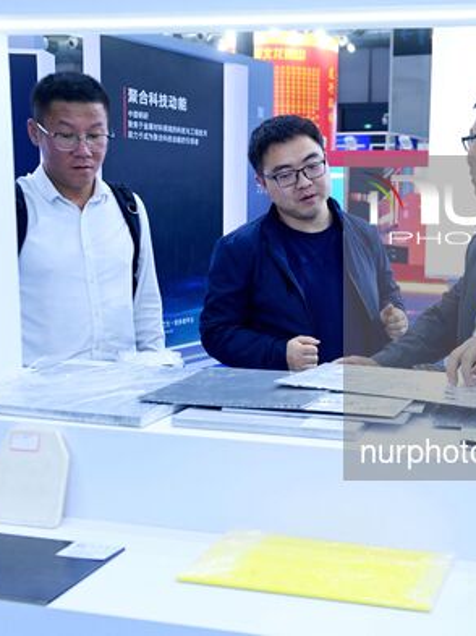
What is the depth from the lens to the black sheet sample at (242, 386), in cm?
130.2
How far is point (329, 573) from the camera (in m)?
1.060
